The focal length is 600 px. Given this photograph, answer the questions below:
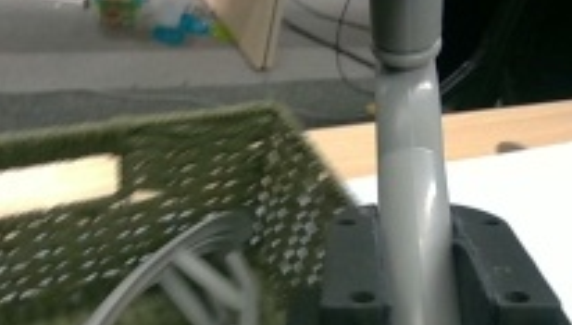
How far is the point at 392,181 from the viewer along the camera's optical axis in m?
0.114

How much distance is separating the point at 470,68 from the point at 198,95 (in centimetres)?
75.5

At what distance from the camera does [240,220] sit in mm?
384

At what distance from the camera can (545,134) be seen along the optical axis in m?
0.676

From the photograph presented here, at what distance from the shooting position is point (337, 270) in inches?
3.37

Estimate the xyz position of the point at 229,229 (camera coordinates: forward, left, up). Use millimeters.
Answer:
(381, 34, -42)

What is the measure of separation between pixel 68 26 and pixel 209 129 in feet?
5.612

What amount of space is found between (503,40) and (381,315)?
62.52 inches

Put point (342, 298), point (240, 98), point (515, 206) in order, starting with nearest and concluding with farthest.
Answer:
point (342, 298) < point (515, 206) < point (240, 98)

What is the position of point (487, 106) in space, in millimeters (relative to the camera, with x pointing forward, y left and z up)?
(1638, -562, 155)

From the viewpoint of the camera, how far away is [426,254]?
9.5 centimetres

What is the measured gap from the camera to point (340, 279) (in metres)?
0.084

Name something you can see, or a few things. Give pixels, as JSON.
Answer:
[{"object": "grey plastic hanger", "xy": [420, 298]}]

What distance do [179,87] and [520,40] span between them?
0.935m

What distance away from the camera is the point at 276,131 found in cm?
35.6

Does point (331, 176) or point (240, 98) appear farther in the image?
point (240, 98)

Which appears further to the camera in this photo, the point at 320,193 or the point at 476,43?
the point at 476,43

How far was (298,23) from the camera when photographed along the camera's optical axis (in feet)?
7.237
